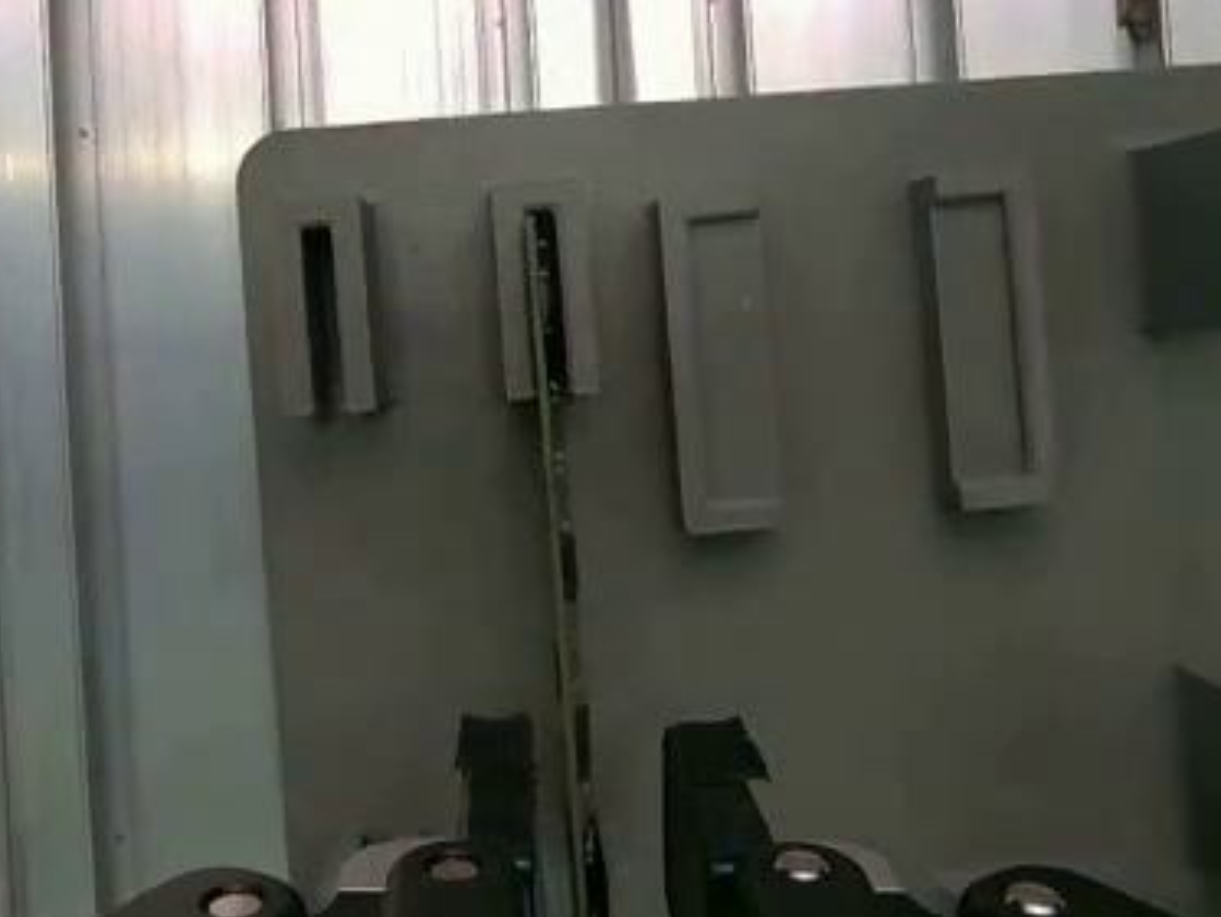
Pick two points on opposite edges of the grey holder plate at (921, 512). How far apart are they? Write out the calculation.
Real size ≈ 14.0 cm
Opposite edges: (871, 93), (923, 870)
Size in pixels = √((923 - 871)² + (870 - 93)²) = 779 px
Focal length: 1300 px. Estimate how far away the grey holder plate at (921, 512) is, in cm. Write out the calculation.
Depth = focal length · real size / size in pixels = 1300 · 14.0 / 779 = 23.4 cm
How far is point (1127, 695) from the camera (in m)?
0.23
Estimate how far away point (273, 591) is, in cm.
22.9
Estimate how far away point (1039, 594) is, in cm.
23.1
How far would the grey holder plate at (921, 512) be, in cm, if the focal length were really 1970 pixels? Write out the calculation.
Depth = focal length · real size / size in pixels = 1970 · 14.0 / 779 = 35.4 cm
